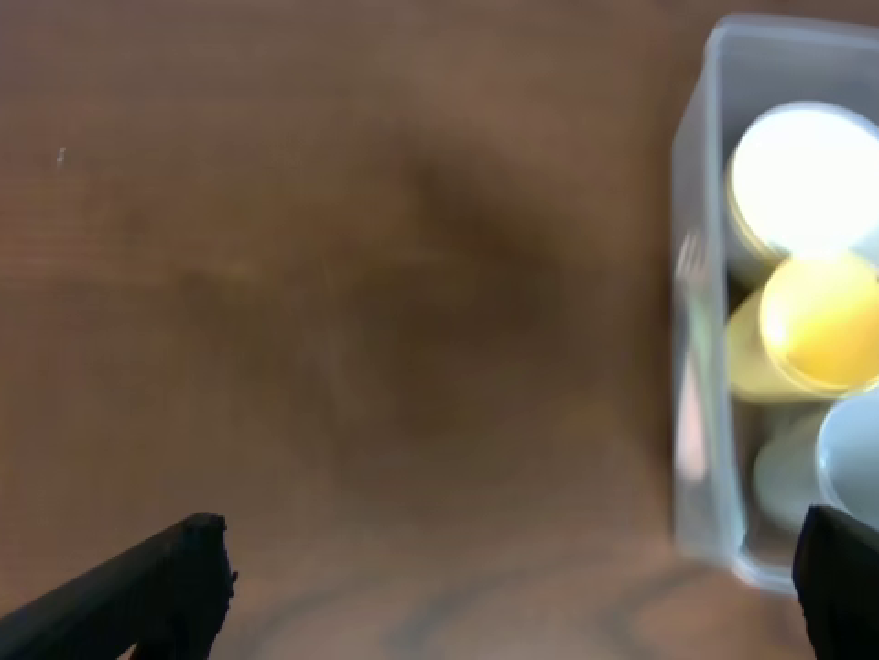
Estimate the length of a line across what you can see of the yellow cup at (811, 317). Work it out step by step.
True size ≈ 7.4 cm
Edges: (807, 258), (817, 397)
Size in pixels = √((817 − 807)² + (397 − 258)²) = 139 px
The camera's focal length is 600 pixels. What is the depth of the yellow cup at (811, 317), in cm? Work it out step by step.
Depth = focal length × true size / size in pixels = 600 × 7.4 / 139 = 31.9 cm
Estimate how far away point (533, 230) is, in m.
0.406
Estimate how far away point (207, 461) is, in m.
0.340
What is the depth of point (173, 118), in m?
0.412
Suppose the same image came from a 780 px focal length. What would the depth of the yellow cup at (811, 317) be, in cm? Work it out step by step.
Depth = focal length × true size / size in pixels = 780 × 7.4 / 139 = 41.5 cm
